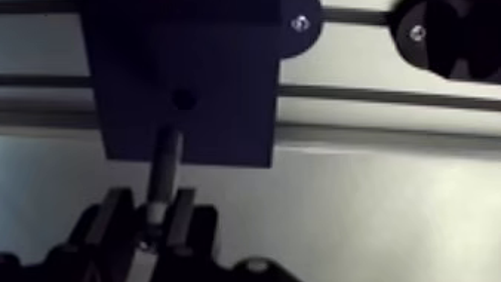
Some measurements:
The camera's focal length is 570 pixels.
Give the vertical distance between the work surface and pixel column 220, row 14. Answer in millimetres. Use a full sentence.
Relative to the work surface, the height of pixel column 220, row 14 is 62 millimeters.
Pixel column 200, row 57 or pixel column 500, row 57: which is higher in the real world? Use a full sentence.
Of pixel column 200, row 57 and pixel column 500, row 57, pixel column 200, row 57 is higher.
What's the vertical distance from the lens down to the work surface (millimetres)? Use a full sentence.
The lens's height over the work surface is 246 millimeters.
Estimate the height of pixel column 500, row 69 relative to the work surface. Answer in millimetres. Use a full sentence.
Measured up from the work surface, pixel column 500, row 69 is at 38 millimeters.
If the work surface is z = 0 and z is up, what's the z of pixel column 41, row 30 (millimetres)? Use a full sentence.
Pixel column 41, row 30 is 0 millimeters above the work surface.
